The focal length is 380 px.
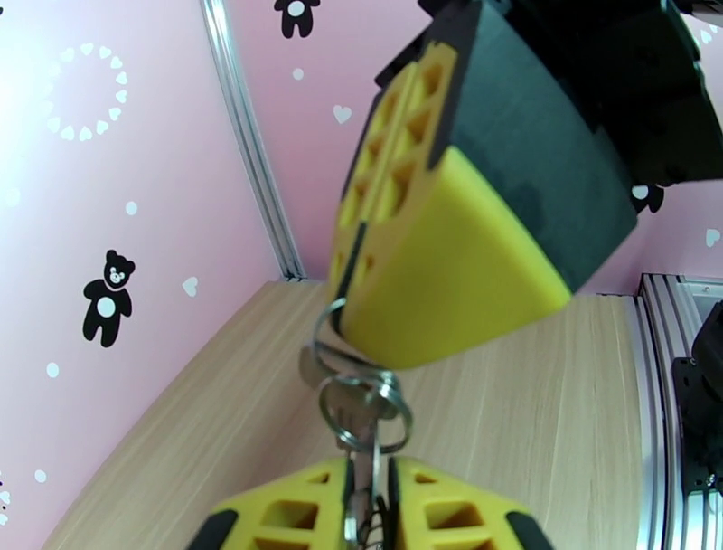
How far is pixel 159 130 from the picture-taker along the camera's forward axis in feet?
1.78

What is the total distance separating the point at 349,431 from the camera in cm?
8.4

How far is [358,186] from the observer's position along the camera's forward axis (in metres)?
0.09

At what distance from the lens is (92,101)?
41.1cm

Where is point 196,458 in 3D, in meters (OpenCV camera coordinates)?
(-0.231, 0.233, 0.428)

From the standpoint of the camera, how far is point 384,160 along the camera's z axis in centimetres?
7.6

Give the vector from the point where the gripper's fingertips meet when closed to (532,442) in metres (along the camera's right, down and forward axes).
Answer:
(0.172, 0.121, 0.260)

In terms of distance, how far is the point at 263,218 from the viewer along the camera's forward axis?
0.80 metres

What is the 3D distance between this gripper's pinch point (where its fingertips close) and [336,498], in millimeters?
25

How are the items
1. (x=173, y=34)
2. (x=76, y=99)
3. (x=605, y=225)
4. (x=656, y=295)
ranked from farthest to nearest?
1. (x=173, y=34)
2. (x=656, y=295)
3. (x=76, y=99)
4. (x=605, y=225)

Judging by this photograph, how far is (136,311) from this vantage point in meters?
0.53

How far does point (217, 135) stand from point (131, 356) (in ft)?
1.46

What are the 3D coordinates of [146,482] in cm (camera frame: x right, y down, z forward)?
(-30.7, 27.4, 39.5)

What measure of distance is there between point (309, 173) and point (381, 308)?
70.4cm

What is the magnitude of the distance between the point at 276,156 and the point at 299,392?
1.570 feet

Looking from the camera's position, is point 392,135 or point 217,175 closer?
point 392,135

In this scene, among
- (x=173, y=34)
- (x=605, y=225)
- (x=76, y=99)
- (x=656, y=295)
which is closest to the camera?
(x=605, y=225)

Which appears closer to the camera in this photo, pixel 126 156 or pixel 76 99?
pixel 76 99

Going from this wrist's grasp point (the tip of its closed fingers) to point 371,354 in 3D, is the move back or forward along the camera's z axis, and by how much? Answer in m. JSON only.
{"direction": "back", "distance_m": 0.017}

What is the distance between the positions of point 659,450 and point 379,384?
0.41 m

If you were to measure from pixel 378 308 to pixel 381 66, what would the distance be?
60.3cm

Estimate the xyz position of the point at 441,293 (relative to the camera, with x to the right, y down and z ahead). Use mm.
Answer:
(12, 2, 63)

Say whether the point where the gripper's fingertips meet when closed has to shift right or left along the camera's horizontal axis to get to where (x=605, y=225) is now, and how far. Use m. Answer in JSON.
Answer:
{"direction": "right", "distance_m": 0.045}

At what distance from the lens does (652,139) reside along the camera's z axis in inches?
2.59

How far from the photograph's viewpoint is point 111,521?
333 millimetres

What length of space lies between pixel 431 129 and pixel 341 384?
0.05 metres

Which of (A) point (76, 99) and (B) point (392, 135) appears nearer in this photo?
(B) point (392, 135)
